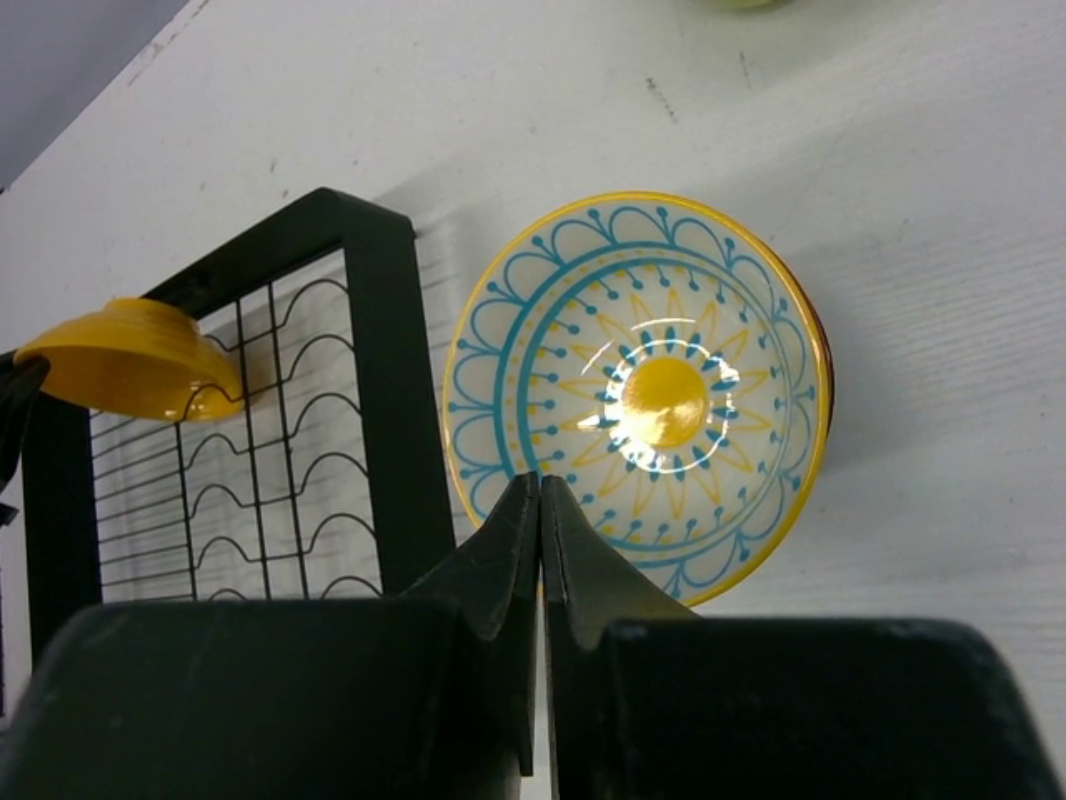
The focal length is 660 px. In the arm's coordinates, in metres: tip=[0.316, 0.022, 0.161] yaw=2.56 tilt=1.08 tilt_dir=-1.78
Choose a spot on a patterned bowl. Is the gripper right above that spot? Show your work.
Patterned bowl: pixel (638, 357)
Going straight down, the gripper lands at: (681, 481)
Gap right in the image ≈ -0.016 m
Gap up in the image ≈ 0.042 m
Image right, in the arm's axes = (cos(yaw), sin(yaw)) = (cos(2.56), sin(2.56)) = (-0.836, 0.549)
Image up, in the arm's axes = (-sin(yaw), cos(yaw)) = (-0.549, -0.836)
Move = gap right × image right + gap up × image up = -0.016 × (-0.836, 0.549) + 0.042 × (-0.549, -0.836) = (-0.010, -0.044) m
Target = tip + move = (0.316, 0.022) + (-0.010, -0.044) = (0.306, -0.022) m
Distance to move = √((-0.010)² + (-0.044)²) = 0.045 m
Lined up (within 0.02 m)? 0.045 ≥ 0.02, so no
